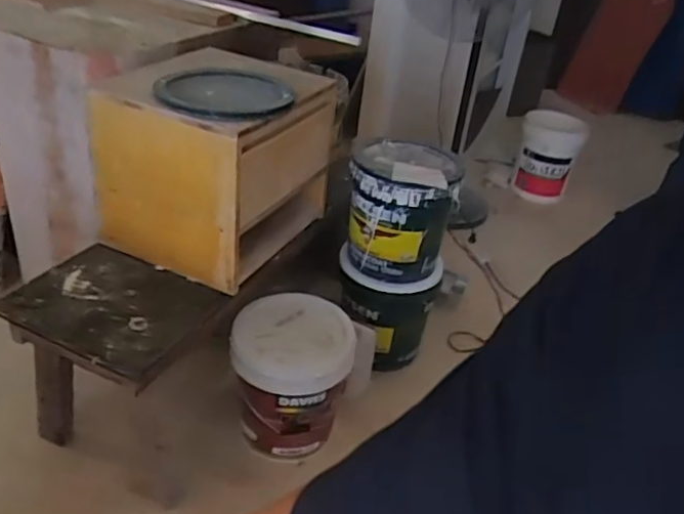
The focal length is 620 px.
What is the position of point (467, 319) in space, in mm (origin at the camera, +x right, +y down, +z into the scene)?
(431, 216, 2128)

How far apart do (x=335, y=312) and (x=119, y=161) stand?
0.636 meters

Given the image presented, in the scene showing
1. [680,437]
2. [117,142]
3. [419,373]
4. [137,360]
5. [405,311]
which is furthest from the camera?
[419,373]

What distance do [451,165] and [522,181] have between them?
4.375 feet

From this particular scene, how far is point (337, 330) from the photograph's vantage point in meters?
1.553

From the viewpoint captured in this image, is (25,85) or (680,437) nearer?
(680,437)

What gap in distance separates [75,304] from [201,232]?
12.35 inches

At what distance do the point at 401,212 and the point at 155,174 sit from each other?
1.958 ft

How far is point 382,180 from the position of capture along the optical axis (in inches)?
60.80

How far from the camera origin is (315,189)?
62.26 inches

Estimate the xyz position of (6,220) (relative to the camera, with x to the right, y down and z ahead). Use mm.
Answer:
(-1060, -115, 1967)

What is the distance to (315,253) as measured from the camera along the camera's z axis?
2038mm

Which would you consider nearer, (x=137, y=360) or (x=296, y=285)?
(x=137, y=360)

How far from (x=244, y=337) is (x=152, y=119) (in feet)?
1.757

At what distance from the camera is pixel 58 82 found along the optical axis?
1.609 meters

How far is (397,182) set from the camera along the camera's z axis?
5.009 feet

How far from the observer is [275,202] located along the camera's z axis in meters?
1.478

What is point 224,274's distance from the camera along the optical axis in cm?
144.4

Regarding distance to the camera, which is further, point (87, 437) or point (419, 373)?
point (419, 373)

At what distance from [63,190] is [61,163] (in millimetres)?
89

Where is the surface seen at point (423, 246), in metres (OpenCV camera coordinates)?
(0.216, -0.029, 1.639)

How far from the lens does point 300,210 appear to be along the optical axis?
1.593 m

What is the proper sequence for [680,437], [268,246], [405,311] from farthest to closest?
[405,311]
[268,246]
[680,437]
